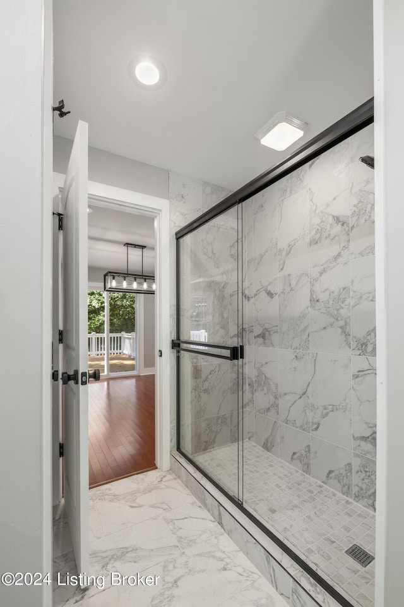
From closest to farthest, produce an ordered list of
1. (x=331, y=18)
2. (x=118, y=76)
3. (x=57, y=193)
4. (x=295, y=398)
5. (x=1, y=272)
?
(x=1, y=272) → (x=331, y=18) → (x=118, y=76) → (x=57, y=193) → (x=295, y=398)

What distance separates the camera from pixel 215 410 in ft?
6.65

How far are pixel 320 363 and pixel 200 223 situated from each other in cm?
134

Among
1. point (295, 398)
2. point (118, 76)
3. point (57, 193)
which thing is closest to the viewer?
point (118, 76)

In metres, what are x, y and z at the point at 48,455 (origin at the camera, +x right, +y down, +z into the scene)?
(-0.41, 0.41, 0.76)

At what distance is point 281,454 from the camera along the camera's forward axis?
229cm

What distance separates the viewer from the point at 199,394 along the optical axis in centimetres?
216

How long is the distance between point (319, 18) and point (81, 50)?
3.58 feet

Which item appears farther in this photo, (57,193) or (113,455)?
(113,455)

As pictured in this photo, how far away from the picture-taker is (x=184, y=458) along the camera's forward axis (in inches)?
85.8

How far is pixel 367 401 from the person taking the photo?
1.73 meters

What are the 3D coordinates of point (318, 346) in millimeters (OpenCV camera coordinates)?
(843, 313, 2039)

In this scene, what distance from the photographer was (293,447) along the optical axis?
7.20 feet

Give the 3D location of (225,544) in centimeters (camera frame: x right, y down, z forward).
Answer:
(13, 128, 149)

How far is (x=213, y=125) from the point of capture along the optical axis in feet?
6.18

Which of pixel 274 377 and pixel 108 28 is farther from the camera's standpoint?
pixel 274 377

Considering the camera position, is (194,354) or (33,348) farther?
(194,354)

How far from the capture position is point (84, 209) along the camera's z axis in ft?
4.01

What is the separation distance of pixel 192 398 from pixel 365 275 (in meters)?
1.51

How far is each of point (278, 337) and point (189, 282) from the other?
88 cm

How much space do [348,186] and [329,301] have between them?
77cm

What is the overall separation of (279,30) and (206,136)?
0.80 m

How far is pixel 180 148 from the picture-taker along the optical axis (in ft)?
6.94
